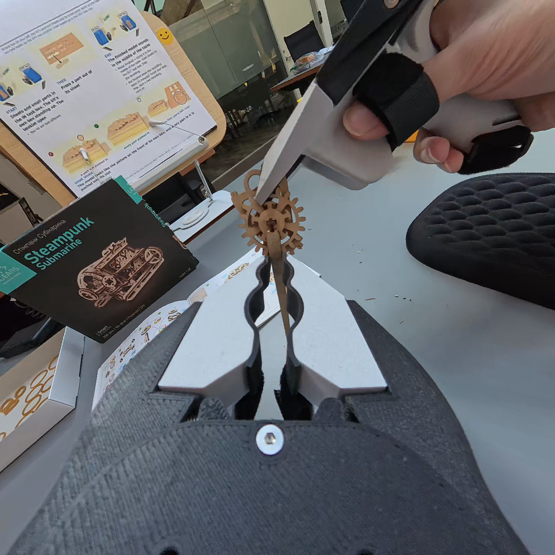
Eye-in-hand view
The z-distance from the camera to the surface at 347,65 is 103 mm.
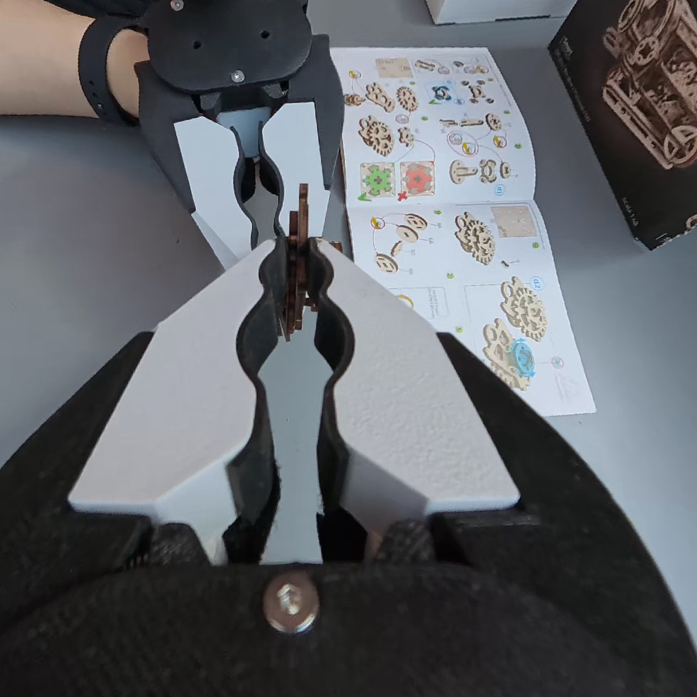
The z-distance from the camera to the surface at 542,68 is 377 mm.
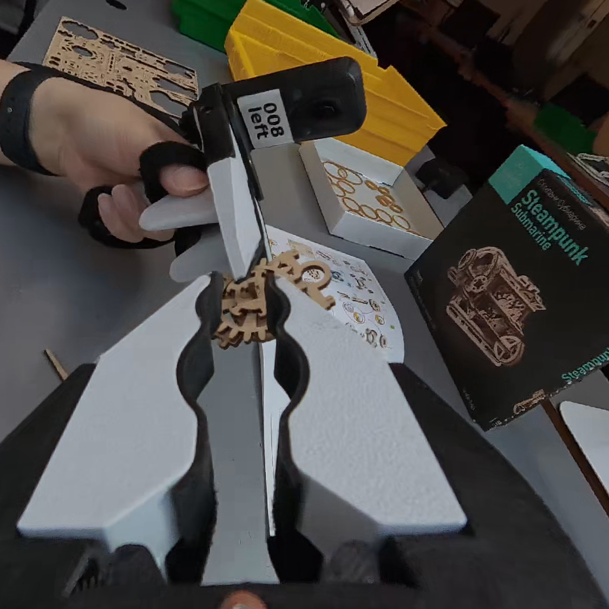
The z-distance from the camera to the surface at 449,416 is 86 mm.
